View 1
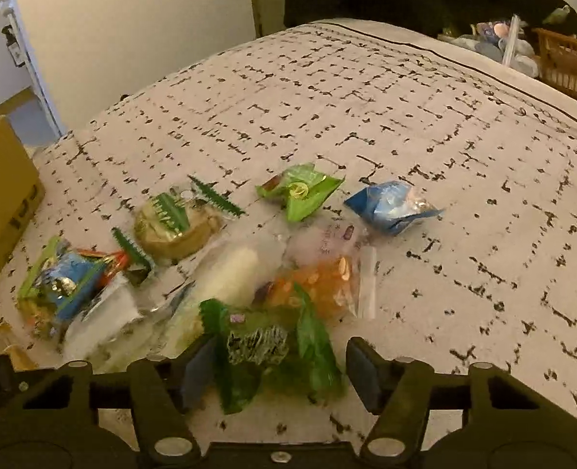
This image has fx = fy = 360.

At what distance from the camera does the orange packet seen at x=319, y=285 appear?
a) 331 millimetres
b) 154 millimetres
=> b
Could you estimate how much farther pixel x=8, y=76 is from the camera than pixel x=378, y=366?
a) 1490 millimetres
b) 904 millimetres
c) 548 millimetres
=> a
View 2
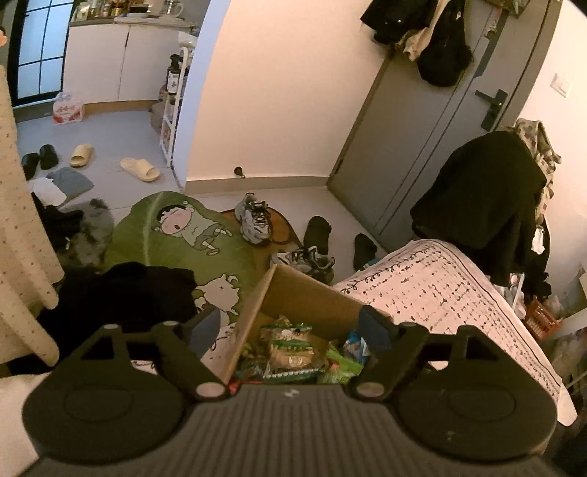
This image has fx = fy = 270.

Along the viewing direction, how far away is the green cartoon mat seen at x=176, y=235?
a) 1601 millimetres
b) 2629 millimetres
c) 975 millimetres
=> c
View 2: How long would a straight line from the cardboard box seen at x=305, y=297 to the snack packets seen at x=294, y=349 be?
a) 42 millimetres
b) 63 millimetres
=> b
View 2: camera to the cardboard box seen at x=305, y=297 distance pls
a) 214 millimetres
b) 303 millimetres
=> b
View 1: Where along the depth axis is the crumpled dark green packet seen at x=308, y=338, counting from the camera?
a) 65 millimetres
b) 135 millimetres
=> b
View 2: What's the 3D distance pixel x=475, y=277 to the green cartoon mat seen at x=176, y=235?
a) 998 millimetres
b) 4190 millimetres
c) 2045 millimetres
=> a
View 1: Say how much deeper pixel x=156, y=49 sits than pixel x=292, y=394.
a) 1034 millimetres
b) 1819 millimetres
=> a
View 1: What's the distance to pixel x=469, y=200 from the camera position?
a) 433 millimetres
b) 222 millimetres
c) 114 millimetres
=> b
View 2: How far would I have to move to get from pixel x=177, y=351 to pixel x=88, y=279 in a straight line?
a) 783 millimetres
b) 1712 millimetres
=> a
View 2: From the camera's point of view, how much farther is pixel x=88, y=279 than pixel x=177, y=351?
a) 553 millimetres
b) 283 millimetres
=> a
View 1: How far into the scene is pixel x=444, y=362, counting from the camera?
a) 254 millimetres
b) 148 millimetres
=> b
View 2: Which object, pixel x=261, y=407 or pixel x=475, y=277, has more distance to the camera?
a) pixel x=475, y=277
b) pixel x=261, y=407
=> a
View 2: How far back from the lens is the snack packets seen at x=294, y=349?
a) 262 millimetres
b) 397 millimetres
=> a
